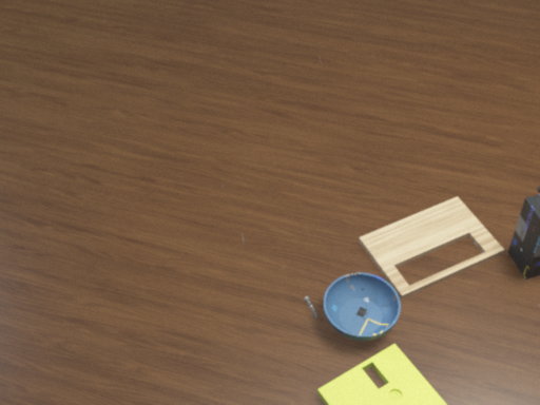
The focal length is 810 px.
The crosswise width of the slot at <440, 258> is 3.7 centimetres.
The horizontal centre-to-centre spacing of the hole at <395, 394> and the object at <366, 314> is 11.5 centimetres.
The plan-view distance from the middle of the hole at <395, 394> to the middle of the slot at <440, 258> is 20.9 centimetres.
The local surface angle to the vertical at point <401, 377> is 90 degrees.
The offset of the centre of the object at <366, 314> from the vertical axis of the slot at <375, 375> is 8.6 centimetres.
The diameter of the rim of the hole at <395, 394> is 1.5 centimetres.
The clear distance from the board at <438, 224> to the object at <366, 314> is 1.9 centimetres.
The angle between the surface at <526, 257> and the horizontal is 90 degrees.
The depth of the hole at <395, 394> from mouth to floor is 0.4 centimetres.
